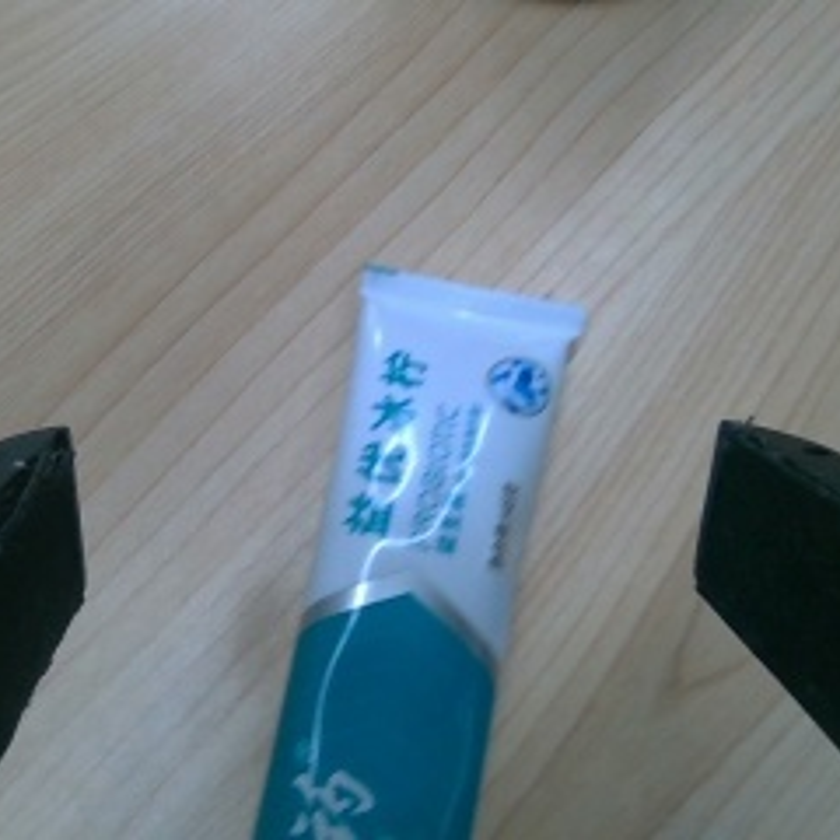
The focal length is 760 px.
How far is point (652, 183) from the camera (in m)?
0.169
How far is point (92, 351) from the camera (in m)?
0.174
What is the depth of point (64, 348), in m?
0.176
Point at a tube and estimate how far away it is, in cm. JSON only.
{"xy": [463, 348], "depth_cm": 14.9}
